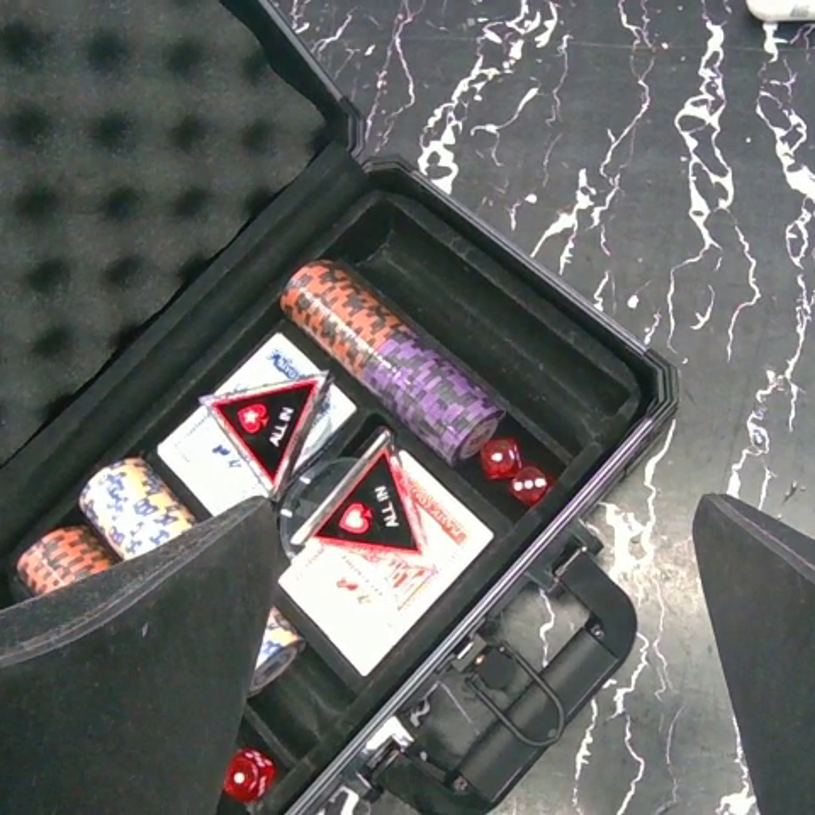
How much more must the gripper move forward for its fingers to be level with the case at pixel 359,734? Measure in cm. 1.8 cm
How far across, left or right, is the case at pixel 359,734 from the jaws? Measure in cm. left by 5.8 cm
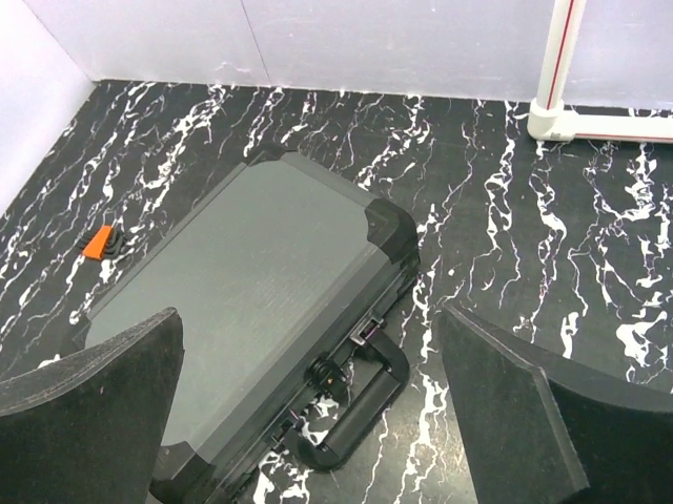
How much more must the gripper move forward for its fingers to be level with the handle at pixel 324,457? Measure in cm. 4.3 cm
How far across, left or right, is the handle at pixel 324,457 from the jaws? Measure in cm. right by 0.9 cm
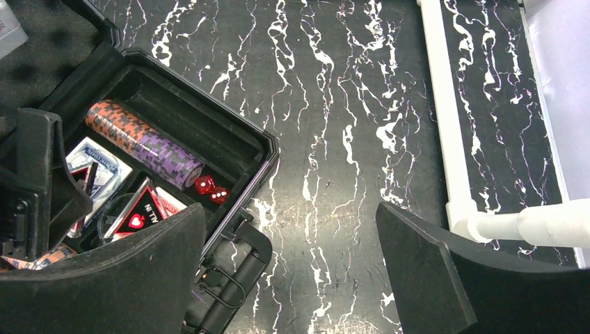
How much more must the gripper move forward for its fingers to be level with the handle at pixel 252,267? Measure in cm. 4.8 cm
How far across, left or right, is the case at pixel 76,64 from the jaws? Measure in cm. left by 23.6 cm
